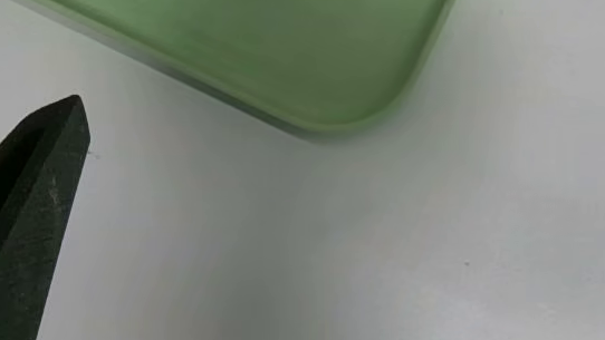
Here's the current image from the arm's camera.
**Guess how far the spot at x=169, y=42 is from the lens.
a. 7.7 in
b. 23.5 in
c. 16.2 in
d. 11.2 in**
d.

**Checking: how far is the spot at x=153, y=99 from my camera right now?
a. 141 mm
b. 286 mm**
b.

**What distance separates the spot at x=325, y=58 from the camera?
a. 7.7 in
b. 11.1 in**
b.

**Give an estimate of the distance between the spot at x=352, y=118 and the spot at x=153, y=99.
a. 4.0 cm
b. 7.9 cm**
b.

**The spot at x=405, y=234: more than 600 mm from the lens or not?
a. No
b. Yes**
a.

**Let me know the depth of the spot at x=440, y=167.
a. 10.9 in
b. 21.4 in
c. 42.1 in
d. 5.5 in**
a.

